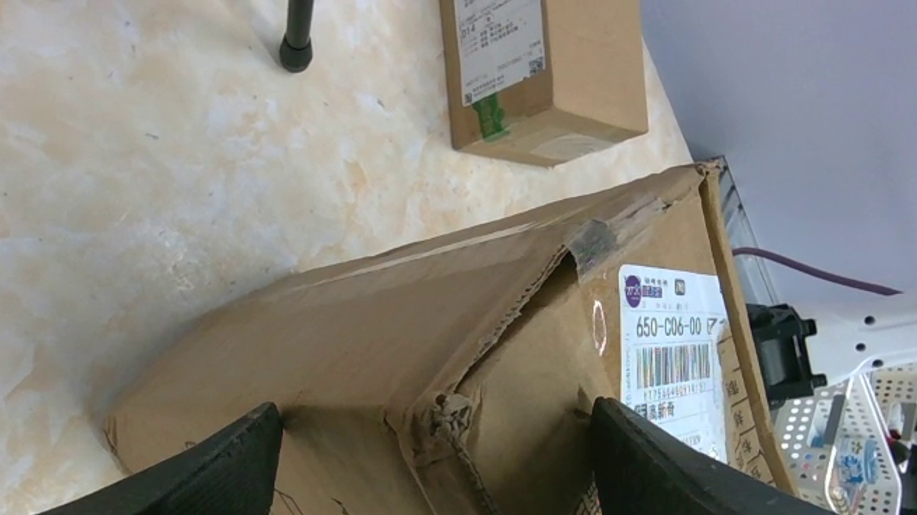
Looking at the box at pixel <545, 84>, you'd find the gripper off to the left in this shot.
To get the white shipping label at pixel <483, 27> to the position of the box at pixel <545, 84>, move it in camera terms 4 cm to the right, 5 cm down and 4 cm back.
